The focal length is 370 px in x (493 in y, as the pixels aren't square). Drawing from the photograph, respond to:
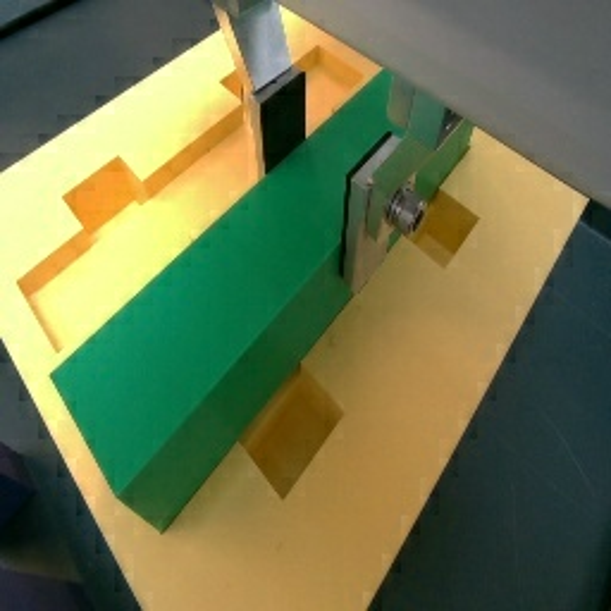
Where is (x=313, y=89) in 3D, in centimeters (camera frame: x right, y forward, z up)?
(1.0, 24.1, 10.5)

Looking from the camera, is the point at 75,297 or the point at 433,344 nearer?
the point at 433,344

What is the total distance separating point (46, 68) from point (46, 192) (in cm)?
20.7

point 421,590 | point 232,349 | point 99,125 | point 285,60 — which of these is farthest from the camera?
point 99,125

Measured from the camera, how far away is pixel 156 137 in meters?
0.205

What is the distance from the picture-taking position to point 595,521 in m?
0.173

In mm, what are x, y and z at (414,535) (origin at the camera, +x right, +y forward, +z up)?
(53, 170, -80)

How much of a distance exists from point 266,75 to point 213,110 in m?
0.097

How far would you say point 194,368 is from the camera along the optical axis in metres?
0.105

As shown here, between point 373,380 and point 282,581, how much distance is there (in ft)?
0.201

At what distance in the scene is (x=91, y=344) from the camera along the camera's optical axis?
0.351 ft

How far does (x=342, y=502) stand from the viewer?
12.5 centimetres

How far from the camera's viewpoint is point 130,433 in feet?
0.316

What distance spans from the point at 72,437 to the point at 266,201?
9.5 centimetres

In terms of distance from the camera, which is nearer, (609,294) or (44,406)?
(44,406)

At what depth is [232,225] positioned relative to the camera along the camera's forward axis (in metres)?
0.129

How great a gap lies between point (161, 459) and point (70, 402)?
2.8 centimetres

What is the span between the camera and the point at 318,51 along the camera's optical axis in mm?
248

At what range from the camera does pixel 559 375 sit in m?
0.203

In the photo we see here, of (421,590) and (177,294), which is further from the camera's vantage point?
(421,590)

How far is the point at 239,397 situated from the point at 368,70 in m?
0.186

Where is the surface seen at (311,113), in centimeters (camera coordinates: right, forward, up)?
(0.8, 23.0, 8.9)

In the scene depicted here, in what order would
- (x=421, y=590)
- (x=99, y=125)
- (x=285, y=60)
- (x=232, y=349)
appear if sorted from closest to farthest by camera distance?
(x=232, y=349) → (x=285, y=60) → (x=421, y=590) → (x=99, y=125)
